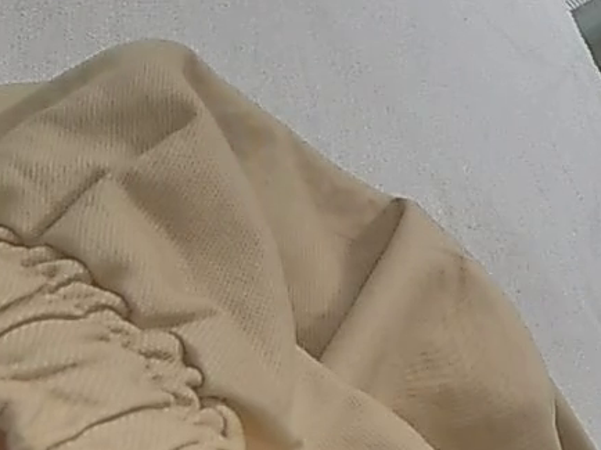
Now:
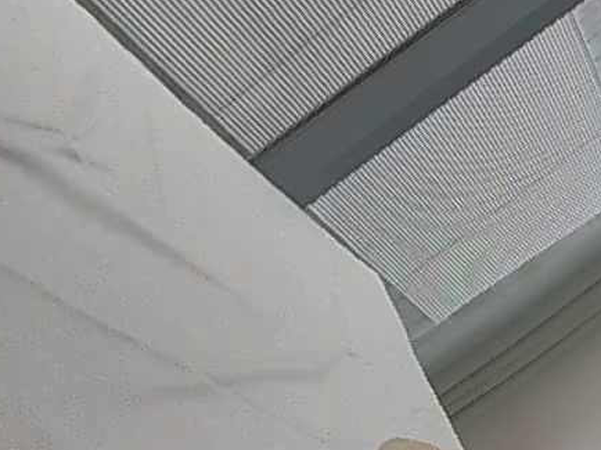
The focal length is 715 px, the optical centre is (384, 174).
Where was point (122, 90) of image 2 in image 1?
out of view
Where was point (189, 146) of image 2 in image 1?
out of view
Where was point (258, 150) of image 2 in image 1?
out of view
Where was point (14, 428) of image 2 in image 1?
out of view
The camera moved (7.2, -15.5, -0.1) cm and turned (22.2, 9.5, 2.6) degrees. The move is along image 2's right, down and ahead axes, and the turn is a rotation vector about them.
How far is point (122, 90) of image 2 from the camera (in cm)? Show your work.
In image 1: out of view, so can't triangulate
Depth ≈ 97.5 cm
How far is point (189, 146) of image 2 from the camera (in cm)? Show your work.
In image 1: out of view, so can't triangulate
Depth ≈ 108.9 cm
